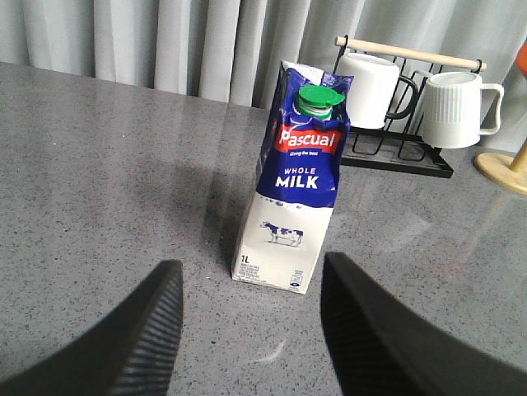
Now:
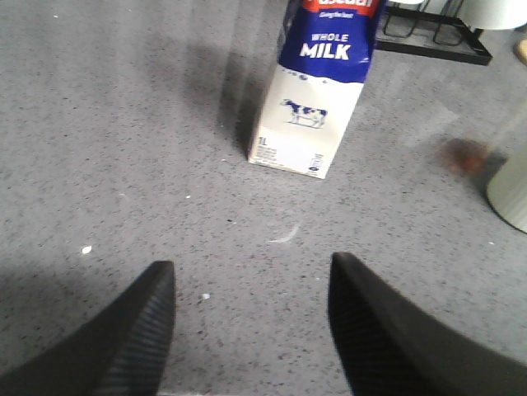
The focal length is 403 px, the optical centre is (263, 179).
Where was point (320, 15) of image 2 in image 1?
[290, 154]
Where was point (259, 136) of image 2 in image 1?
[242, 254]
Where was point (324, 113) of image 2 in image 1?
[300, 233]
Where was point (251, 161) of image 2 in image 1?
[235, 278]
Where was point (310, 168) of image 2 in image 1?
[291, 284]
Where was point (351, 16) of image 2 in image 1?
[316, 153]
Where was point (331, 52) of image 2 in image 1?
[301, 182]
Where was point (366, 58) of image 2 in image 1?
[333, 188]
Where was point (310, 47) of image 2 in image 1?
[283, 179]
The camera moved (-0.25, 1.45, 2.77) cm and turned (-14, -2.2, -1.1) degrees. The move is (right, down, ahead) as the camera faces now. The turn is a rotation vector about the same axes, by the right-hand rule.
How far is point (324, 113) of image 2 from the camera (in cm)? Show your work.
Match in image 1: (300, 233)
Lens distortion: small
Corrected for the turn = (300, 233) rotated by (14, 2.2, 1.1) degrees = (316, 135)
Shift in y = 135 - 113 = 22 px
Pixels from centre = 135 - 179 = -44 px
Depth = (focal length * move down - pixels from centre * move ahead) / shift = (403 * 1.45 - (-44) * 2.77) / 22 = (584.35 - (-121.88)) / 22 = 706.23 / 22 = 32.1 cm
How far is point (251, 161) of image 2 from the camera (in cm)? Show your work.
Match in image 1: (235, 278)
Lens distortion: small
Corrected for the turn = (235, 278) rotated by (14, 2.2, 1.1) degrees = (250, 177)
Shift in y = 177 - 161 = 16 px
Pixels from centre = 177 - 179 = -2 px
Depth = (focal length * move down - pixels from centre * move ahead) / shift = (403 * 1.45 - (-2) * 2.77) / 16 = (584.35 - (-5.54)) / 16 = 589.89 / 16 = 36.9 cm
